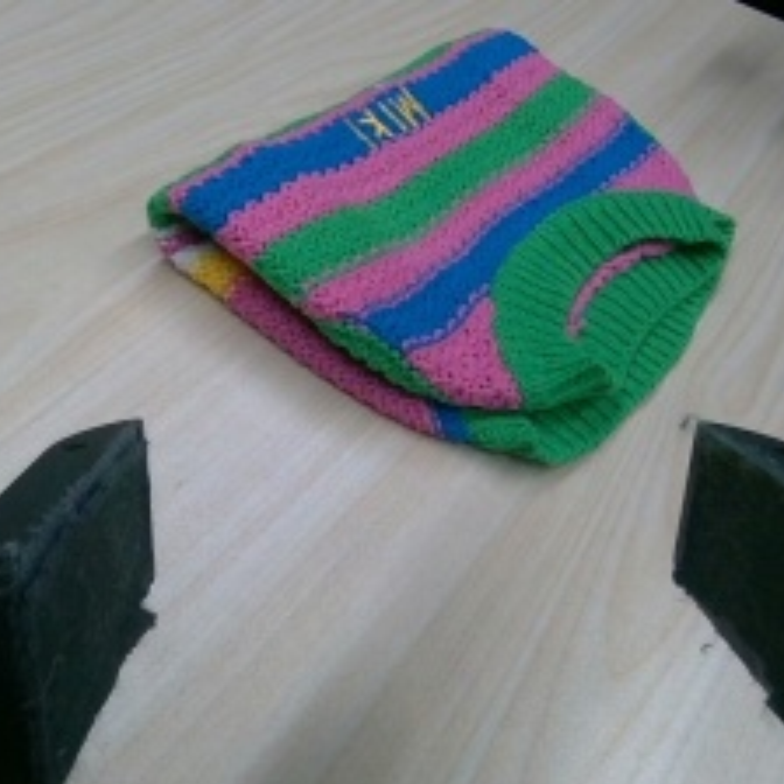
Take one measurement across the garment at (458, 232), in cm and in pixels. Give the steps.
Actual size ≈ 13.1 cm
Opposite edges: (307, 119), (657, 381)
Size in the image = √((657 − 307)² + (381 − 119)²) = 437 px
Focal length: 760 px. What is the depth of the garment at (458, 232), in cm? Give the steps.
Depth = focal length × actual size ÷ size in the image = 760 × 13.1 ÷ 437 = 22.8 cm
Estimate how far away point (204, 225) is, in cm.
20.0
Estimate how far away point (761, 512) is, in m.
0.084
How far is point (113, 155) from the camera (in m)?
0.250
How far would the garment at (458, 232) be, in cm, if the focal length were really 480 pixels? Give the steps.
Depth = focal length × actual size ÷ size in the image = 480 × 13.1 ÷ 437 = 14.4 cm
